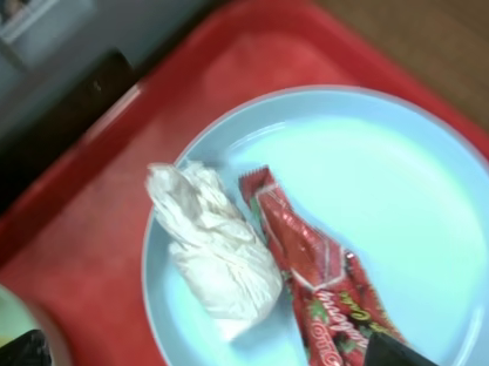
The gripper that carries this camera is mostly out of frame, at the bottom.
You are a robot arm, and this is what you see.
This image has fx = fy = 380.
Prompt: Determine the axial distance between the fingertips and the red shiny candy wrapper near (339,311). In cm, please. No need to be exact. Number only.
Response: 8

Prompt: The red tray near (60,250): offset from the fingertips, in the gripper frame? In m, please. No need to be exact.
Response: 0.08 left, 0.04 down, 0.12 forward

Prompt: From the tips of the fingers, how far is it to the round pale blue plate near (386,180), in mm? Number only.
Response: 157

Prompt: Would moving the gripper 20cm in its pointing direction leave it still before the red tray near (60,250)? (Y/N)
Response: N

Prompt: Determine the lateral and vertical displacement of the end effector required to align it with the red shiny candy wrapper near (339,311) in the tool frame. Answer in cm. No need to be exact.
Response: 7 right, 5 down

